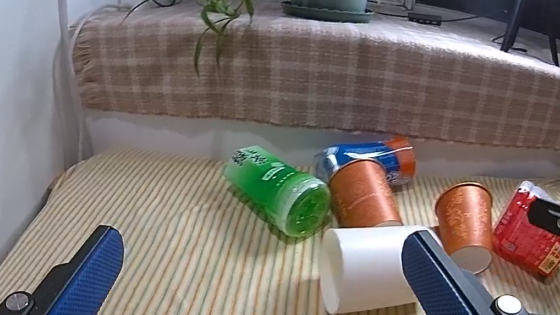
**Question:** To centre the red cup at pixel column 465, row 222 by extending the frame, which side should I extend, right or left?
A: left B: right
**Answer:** B

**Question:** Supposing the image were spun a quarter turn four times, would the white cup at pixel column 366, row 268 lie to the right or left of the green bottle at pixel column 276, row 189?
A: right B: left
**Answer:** A

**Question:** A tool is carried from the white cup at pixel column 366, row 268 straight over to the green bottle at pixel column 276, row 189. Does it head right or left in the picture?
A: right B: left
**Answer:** B

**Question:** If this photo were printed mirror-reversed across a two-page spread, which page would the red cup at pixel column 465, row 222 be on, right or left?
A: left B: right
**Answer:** A

